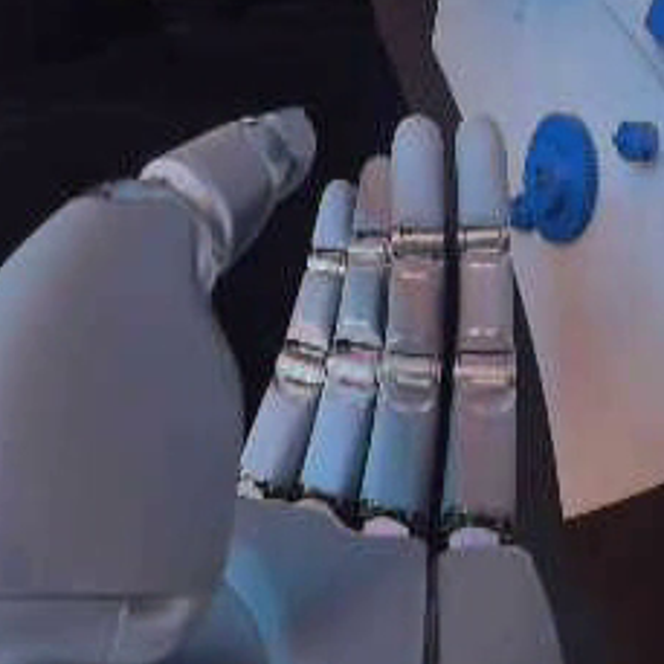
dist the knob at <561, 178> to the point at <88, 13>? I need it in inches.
51.5 inches

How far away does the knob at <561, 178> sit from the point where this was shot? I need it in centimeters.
21.3 centimeters

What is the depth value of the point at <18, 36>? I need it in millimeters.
883 millimeters

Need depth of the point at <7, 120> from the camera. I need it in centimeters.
84.9 centimeters

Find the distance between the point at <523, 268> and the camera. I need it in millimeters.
304 millimeters

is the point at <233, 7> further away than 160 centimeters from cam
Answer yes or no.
no

